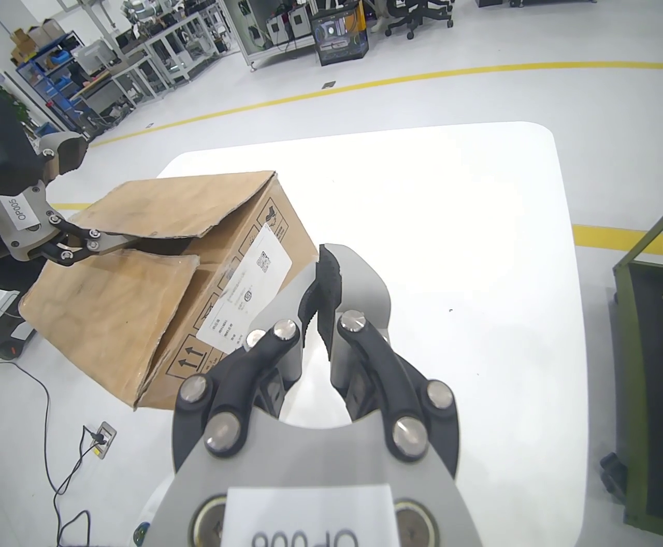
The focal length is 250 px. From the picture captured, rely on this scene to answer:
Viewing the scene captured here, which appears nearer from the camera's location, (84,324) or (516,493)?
(516,493)

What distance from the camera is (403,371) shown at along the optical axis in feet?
0.234

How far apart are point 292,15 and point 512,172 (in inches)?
138.01

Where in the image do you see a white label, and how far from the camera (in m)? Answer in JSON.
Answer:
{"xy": [242, 290], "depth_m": 0.251}

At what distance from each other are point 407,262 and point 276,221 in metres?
0.185

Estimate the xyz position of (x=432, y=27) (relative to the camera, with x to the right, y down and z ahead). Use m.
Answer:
(1.158, -2.422, 2.301)

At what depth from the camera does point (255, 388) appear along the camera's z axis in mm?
70

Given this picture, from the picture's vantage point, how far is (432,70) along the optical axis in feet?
5.939

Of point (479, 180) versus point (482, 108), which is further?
point (482, 108)

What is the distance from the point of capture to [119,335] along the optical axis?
0.666 feet

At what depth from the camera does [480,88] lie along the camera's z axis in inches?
59.78

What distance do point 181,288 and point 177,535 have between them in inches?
7.23

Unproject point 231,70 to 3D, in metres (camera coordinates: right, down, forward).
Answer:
(-1.307, -2.926, 3.558)

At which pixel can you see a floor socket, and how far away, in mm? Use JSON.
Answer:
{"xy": [103, 430], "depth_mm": 1030}

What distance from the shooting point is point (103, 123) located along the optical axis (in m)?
4.171

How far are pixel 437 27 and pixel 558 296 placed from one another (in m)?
3.306

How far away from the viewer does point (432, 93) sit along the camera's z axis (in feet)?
5.405

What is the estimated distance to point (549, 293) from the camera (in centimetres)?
26.0

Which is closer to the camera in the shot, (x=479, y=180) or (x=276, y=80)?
(x=479, y=180)
